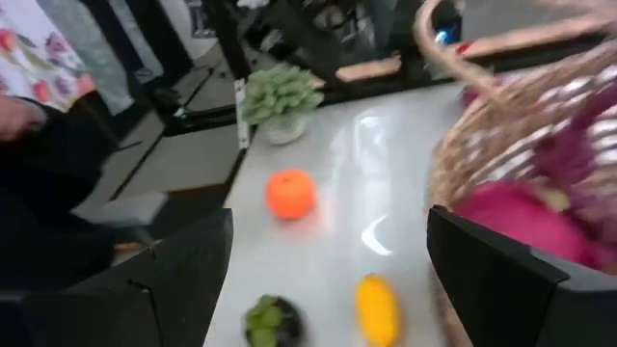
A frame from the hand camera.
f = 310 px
Quick sanity check: the spot at pixel column 104, row 131 more than 1500mm out from the camera?
[A] Yes
[B] No
=> [A]
Tell me the distance from the viewpoint to the spot at pixel column 142, row 290.
[A] 119mm
[B] 40mm
[C] 82mm
[D] 57mm
=> [D]
What distance separates the spot at pixel column 387, row 109 from the spot at pixel column 455, row 64?
[A] 394mm
[B] 209mm
=> [A]
How far from the camera would you say the spot at pixel column 137, row 147 is?
[A] 2787mm
[B] 4713mm
[C] 1648mm
[D] 974mm
=> [A]
How far does the camera sit from the spot at pixel column 61, row 60?
[A] 4078mm
[B] 2318mm
=> [B]
What is the distance between the camera and the spot at pixel column 387, row 109?
[A] 355mm
[B] 630mm
=> [B]
How far back from the lens is the spot at pixel column 455, row 64?
[A] 241mm
[B] 425mm
[C] 750mm
=> [A]
Camera-to-spot at pixel column 314, row 253 range?
[A] 1533mm
[B] 420mm
[C] 220mm
[D] 802mm
=> [B]
